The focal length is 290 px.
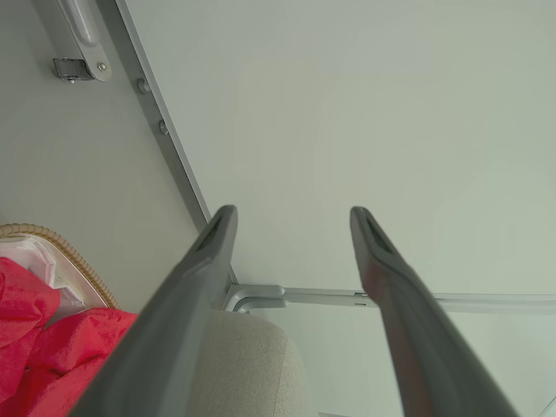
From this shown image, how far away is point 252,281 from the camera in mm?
940

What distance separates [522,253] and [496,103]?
40.8 centimetres

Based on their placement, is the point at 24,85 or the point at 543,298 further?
the point at 543,298

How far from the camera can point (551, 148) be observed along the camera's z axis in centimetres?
49.4

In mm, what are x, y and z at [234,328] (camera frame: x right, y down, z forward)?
(-98, 270, 646)

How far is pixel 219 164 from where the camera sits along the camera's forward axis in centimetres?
68.6

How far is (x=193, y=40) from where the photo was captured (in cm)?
52.5

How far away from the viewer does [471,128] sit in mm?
510

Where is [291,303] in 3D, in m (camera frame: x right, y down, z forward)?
(0.046, 0.325, 0.973)

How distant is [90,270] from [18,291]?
0.270ft

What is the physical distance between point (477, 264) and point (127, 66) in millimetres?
978

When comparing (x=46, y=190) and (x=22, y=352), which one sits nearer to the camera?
(x=22, y=352)

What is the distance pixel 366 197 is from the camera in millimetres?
660

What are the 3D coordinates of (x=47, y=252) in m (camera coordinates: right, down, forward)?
(-0.277, 0.053, 0.338)

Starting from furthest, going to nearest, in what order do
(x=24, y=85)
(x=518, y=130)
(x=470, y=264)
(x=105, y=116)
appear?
(x=470, y=264), (x=105, y=116), (x=518, y=130), (x=24, y=85)

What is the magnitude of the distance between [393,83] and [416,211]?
1.000ft

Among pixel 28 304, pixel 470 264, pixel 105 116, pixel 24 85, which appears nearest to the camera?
pixel 28 304

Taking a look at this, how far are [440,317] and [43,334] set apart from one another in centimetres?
44.5

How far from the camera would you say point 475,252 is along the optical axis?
2.266ft

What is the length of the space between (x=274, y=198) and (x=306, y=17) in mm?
395

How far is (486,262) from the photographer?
0.704 m

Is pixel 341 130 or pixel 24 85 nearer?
pixel 24 85

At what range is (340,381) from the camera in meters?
1.238
